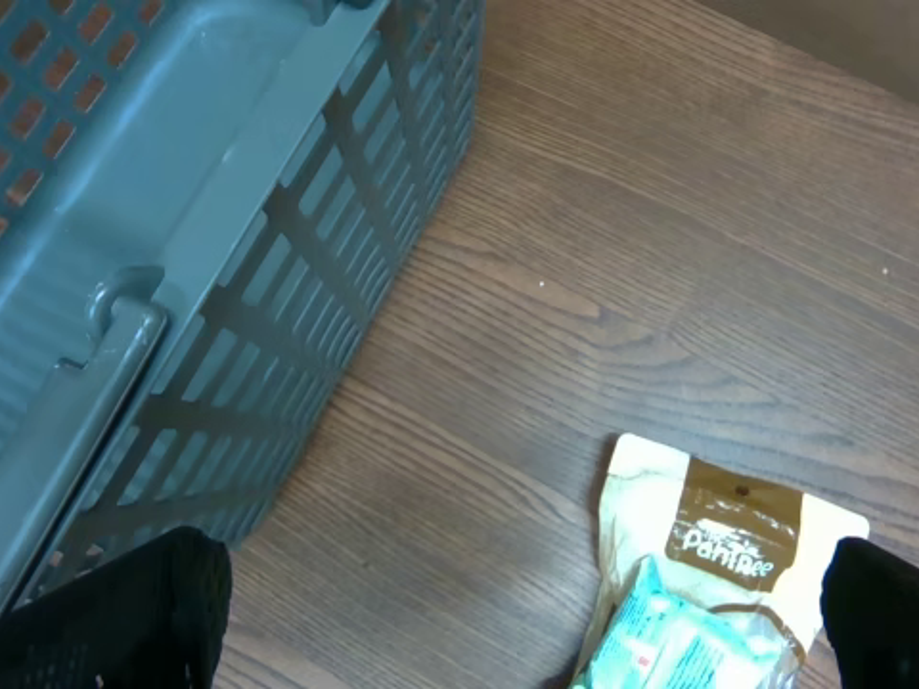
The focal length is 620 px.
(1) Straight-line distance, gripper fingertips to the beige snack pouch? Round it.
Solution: 30 cm.
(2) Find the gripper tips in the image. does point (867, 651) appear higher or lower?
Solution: Lower.
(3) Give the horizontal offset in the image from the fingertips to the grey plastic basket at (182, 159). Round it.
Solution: 23 cm left.
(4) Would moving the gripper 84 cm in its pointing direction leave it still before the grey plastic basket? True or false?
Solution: False.
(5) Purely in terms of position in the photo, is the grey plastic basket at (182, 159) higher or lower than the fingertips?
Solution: Higher.
